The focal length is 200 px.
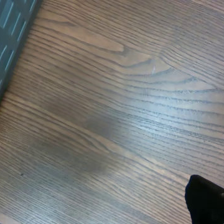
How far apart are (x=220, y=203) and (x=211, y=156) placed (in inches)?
8.89

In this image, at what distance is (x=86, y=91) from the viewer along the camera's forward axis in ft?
0.897

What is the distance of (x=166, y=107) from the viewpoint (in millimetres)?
278

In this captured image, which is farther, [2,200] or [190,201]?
[2,200]

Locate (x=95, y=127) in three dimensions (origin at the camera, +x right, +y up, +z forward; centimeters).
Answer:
(-2.3, -2.1, 27.5)

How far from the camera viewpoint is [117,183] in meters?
0.277

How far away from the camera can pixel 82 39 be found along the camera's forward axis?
272mm

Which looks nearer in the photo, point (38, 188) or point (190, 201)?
point (190, 201)

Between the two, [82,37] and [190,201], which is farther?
[82,37]

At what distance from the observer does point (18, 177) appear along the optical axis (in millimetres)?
271

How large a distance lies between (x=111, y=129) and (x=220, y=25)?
0.197m

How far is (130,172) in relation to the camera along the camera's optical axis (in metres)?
0.278

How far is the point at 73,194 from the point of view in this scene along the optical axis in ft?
0.901

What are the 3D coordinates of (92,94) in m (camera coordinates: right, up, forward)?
(-0.027, 0.023, 0.274)

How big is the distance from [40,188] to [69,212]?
2.08 inches

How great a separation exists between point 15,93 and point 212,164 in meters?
0.282

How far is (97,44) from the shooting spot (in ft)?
0.896

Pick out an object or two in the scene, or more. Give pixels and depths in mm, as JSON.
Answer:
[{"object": "brown wood table", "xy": [150, 106], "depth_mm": 277}]
